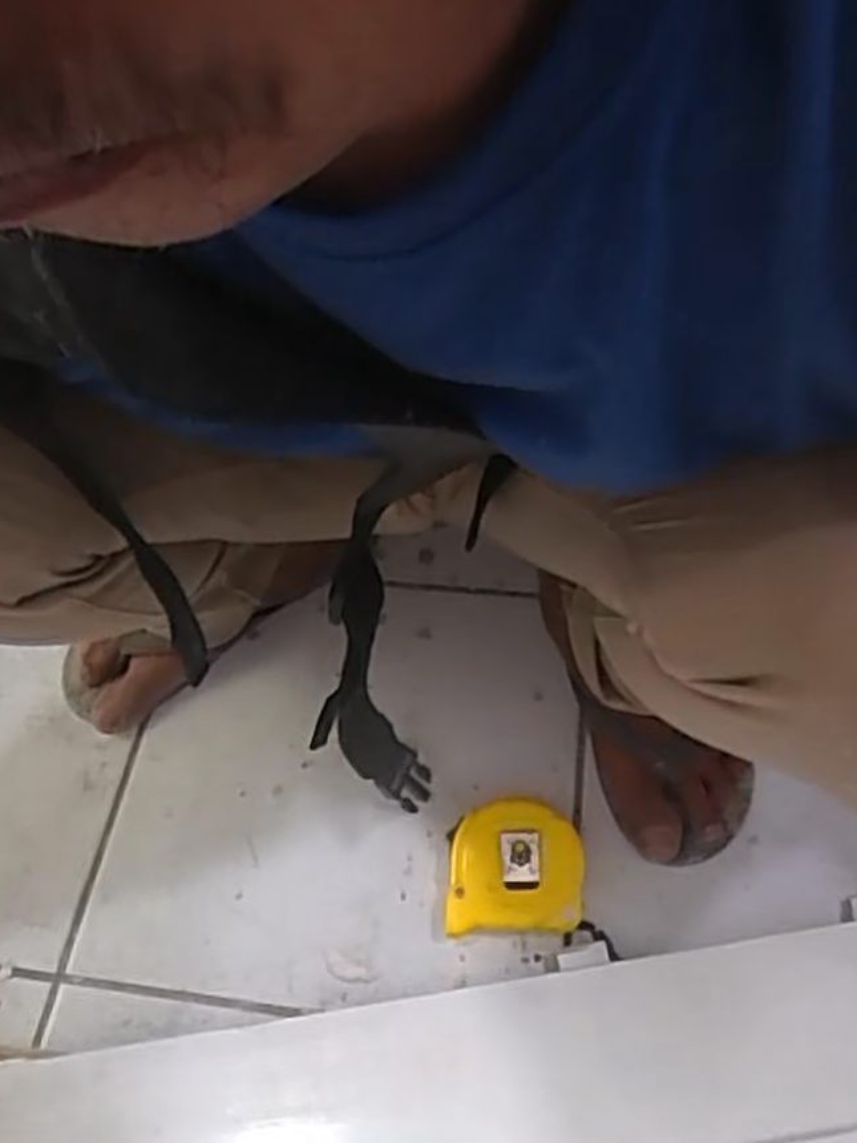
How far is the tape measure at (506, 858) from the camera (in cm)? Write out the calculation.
Edges: (448, 867), (585, 867)
True size ≈ 8.1 cm
Apparent size = 585 − 448 = 137 px
Focal length ≈ 990 px
Distance from the camera = focal length × true size / apparent size = 990 × 8.1 / 137 = 58.5 cm
